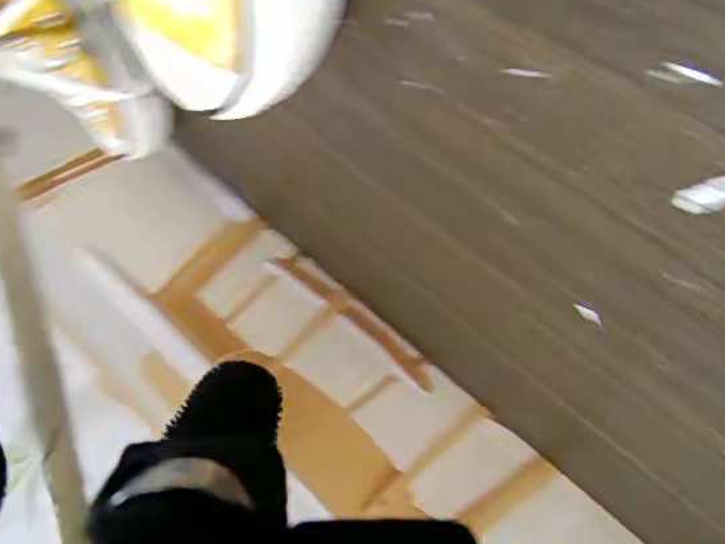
Query: How far into the scene is the spot at <62, 296>, counting from the camera (cm)? A rough figure will do. Number only.
Result: 50
Query: Quick one: depth of the spot at <336, 478> (cm)? A rough figure will do. Number only.
Result: 43
Query: So how far away from us is the spot at <264, 291> in this picture (cm)? A rough figure will do. Number only.
Result: 50
